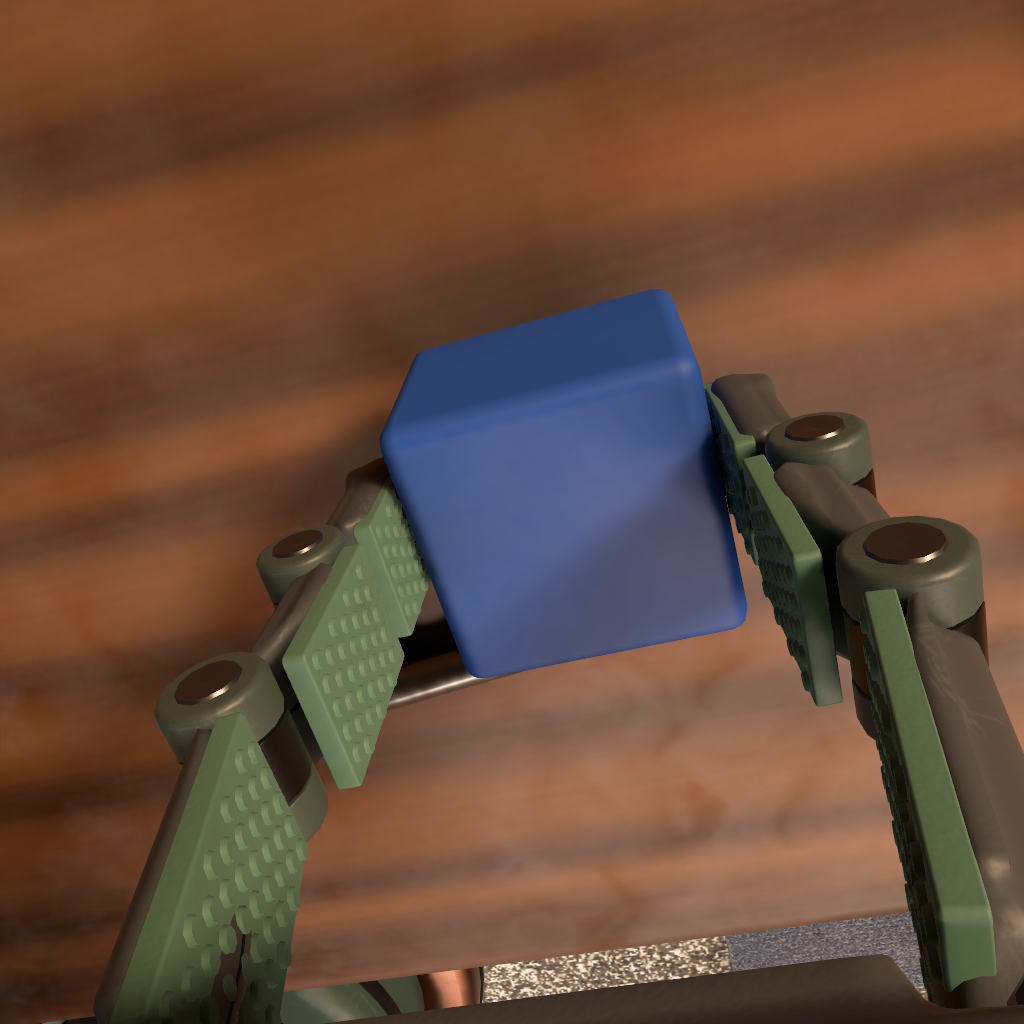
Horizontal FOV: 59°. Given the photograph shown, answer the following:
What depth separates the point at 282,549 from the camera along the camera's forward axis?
0.156 metres

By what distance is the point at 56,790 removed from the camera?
305 mm

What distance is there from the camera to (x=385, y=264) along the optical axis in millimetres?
222

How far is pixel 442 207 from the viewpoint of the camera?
215 millimetres

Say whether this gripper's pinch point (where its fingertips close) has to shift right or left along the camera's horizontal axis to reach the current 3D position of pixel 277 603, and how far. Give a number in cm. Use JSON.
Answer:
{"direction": "left", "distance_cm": 5.0}

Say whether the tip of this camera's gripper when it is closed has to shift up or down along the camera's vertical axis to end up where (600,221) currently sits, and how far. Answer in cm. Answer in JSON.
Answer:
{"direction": "up", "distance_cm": 7.0}

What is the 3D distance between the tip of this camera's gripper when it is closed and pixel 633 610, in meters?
0.025

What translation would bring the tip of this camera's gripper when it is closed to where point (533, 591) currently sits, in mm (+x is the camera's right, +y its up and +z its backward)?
(-5, -15, -7)

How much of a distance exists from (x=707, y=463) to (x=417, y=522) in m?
0.055

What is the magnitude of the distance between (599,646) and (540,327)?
0.225 feet

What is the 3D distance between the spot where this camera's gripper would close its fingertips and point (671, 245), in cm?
8.4

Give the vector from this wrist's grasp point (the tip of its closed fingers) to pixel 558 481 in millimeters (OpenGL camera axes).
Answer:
(-1, 6, 5)

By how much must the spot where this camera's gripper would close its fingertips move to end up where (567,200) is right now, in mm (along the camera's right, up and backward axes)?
(3, 74, -43)

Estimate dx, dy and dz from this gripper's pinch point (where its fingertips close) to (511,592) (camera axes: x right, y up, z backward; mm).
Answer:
(-10, -15, -8)

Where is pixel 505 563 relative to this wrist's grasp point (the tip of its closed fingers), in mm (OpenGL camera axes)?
(-11, -9, -5)

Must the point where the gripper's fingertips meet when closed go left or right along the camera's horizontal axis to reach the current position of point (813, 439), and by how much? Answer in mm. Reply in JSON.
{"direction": "right", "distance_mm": 37}

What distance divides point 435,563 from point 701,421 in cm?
5.7

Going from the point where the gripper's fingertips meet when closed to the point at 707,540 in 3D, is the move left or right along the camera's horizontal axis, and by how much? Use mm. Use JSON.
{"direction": "right", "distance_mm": 27}

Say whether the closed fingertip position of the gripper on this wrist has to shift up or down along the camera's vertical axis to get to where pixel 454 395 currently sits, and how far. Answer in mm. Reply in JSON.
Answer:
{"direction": "up", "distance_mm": 23}

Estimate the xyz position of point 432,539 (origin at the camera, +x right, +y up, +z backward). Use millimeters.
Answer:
(-15, -5, -173)
